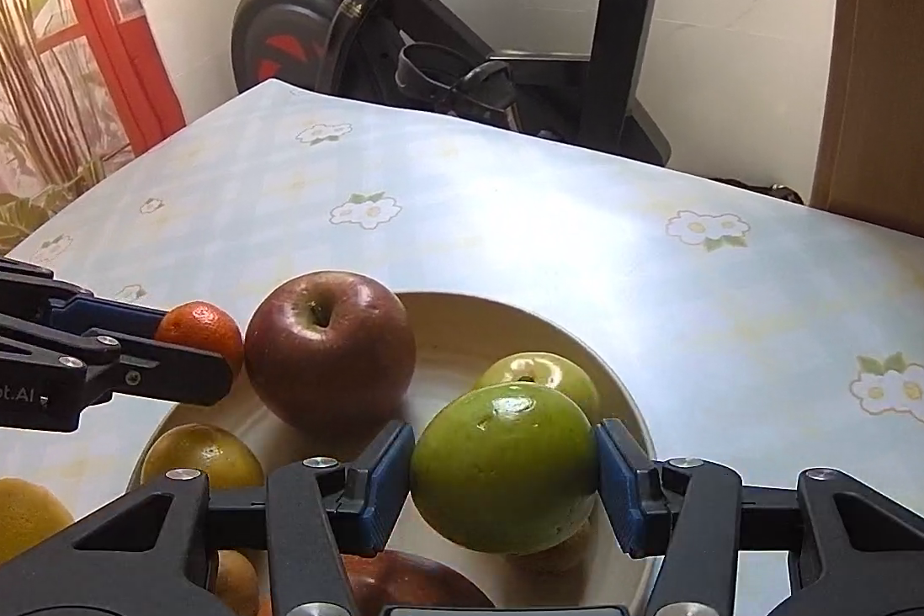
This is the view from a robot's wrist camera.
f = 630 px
the exercise bike @ column 333, row 16 ↔ the green fruit @ column 507, row 461 distance (mm) = 947
the beige plate @ column 464, row 336 ↔ the red apple @ column 329, row 347 distance (mm) = 67
the beige plate depth (from camera) (mm) = 263
the red apple @ column 329, row 347 real width (mm) = 64
the exercise bike @ column 333, row 16 depth from viewpoint (mm) = 902
closer to viewer the red apple @ column 329, row 347 vs the green fruit @ column 507, row 461 = green fruit
